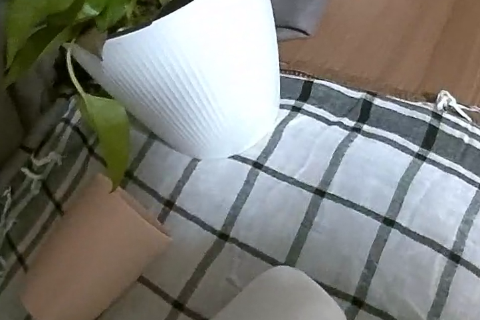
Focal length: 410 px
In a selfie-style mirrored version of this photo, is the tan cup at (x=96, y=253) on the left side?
No.
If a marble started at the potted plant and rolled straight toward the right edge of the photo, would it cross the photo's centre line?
Yes.
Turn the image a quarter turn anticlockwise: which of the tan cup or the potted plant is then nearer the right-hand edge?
The tan cup.
